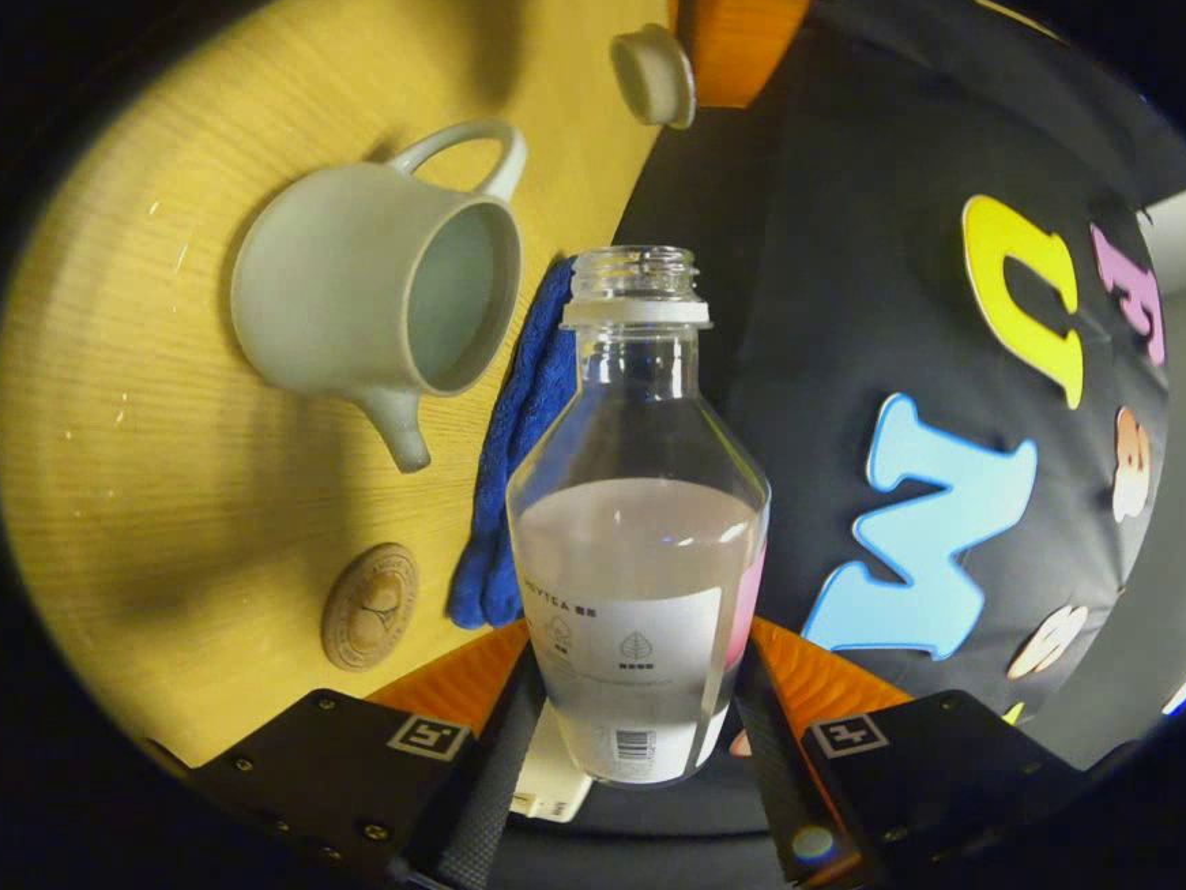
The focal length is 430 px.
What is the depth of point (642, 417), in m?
0.090
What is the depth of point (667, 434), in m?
0.090
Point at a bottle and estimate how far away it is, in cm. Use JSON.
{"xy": [635, 530], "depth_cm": 7.9}
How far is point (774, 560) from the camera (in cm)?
43.4
